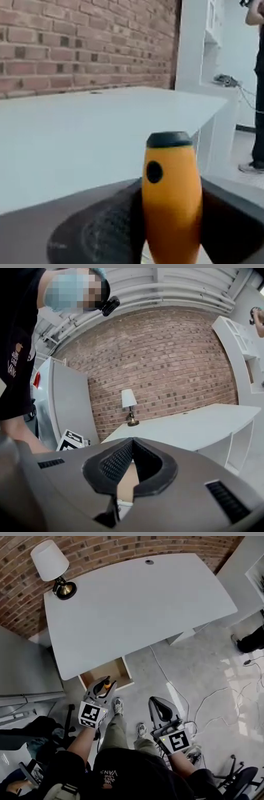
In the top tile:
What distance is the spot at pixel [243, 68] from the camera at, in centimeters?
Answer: 222.0
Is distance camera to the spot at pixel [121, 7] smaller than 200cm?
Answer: yes
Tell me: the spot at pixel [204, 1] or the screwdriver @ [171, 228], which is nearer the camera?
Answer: screwdriver @ [171, 228]
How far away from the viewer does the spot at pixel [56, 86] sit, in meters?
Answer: 0.771
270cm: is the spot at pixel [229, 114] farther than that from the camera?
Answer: no
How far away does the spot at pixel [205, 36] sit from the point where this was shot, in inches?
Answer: 62.0
